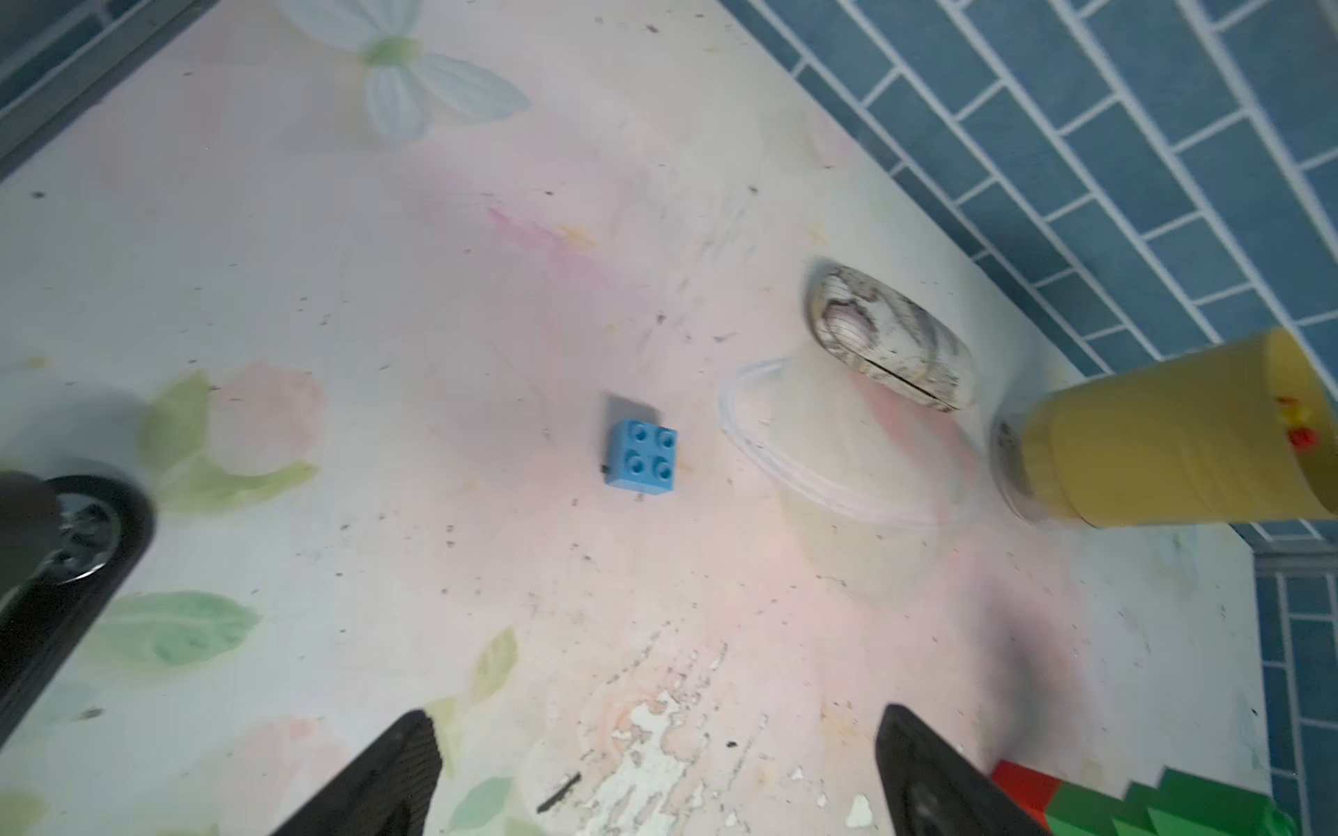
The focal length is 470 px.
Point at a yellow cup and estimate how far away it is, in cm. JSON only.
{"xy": [1159, 445], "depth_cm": 31.2}
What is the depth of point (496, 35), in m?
0.279
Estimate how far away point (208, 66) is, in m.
0.213
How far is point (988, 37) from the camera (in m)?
0.340
